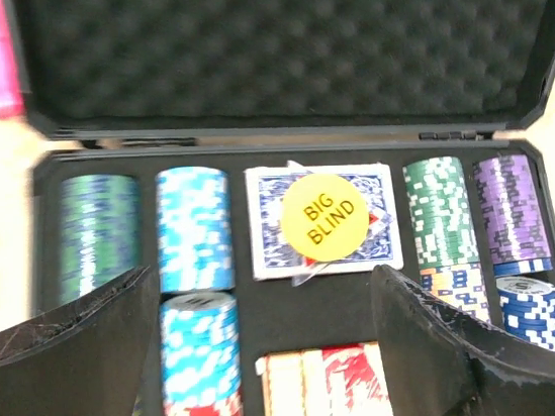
Does the spot at pixel (320,267) fall at a range of less than 0.42 m from the camera? True or false?
True
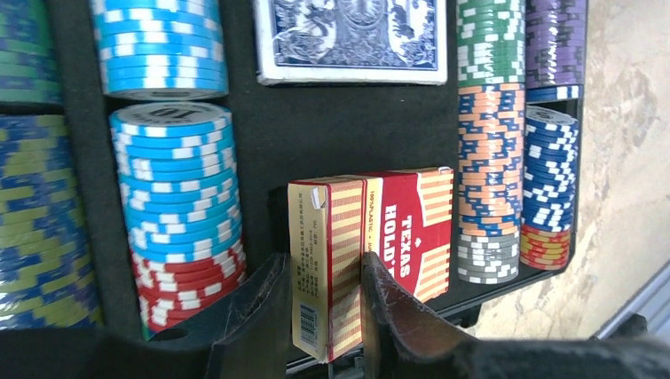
Does the spot at pixel (47,167) fall at a range of less than 0.05 m from the camera? True or false?
False
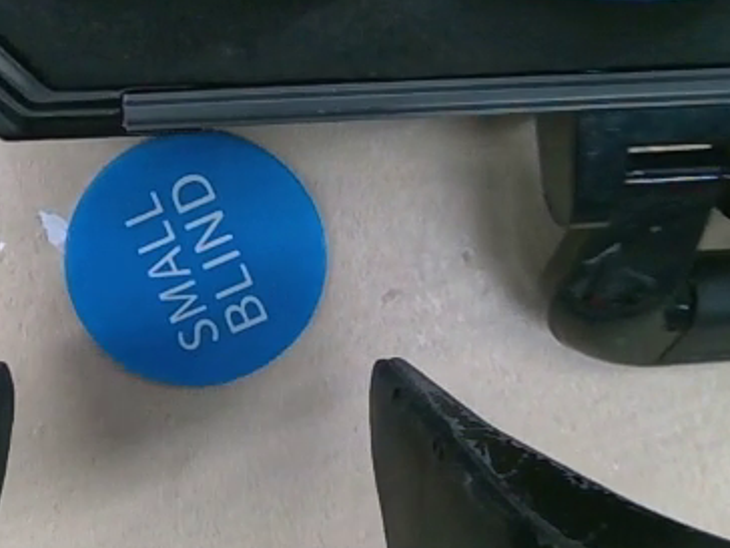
Does the spot at pixel (428,85) fall at a range of less than 0.2 m from the camera? True or false?
True
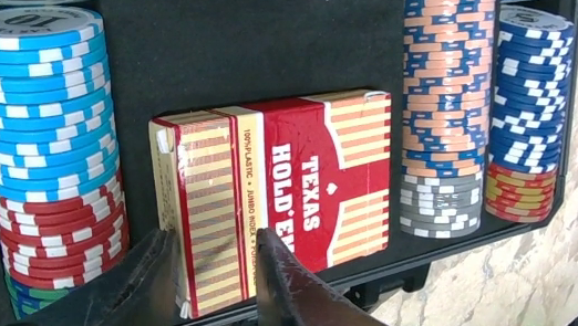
Does the spot at pixel (313,266) fall at a range of less than 0.3 m from the camera? True or false?
True
